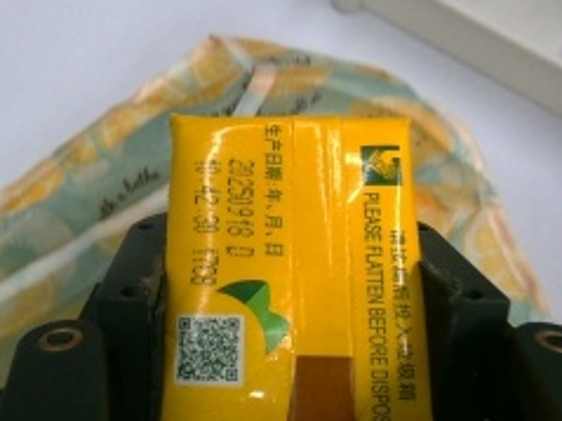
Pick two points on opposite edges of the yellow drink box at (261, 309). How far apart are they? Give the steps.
Physical size ≈ 4.0 cm
Edge pixels: (168, 309), (422, 309)
Size in the image = 422 - 168 = 254 px
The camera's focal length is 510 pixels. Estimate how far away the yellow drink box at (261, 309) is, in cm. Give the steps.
Distance = focal length * physical size / size in the image = 510 * 4.0 / 254 = 8.0 cm
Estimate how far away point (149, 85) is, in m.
0.252
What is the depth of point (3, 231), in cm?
17.9
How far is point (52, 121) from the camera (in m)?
0.261
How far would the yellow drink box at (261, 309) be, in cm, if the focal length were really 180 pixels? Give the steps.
Distance = focal length * physical size / size in the image = 180 * 4.0 / 254 = 2.8 cm
